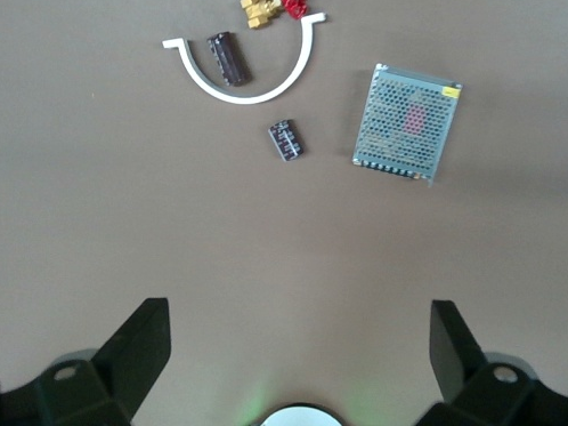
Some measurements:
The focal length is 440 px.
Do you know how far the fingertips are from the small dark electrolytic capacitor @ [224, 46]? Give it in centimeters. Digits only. 42.8
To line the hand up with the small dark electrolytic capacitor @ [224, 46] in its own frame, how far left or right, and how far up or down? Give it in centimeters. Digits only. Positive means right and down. (-11.4, -16.2)
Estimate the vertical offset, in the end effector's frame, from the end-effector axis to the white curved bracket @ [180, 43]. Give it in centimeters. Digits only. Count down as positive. -16.5
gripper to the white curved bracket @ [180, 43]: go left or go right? left
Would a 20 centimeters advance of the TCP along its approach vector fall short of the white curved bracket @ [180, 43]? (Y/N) Y.
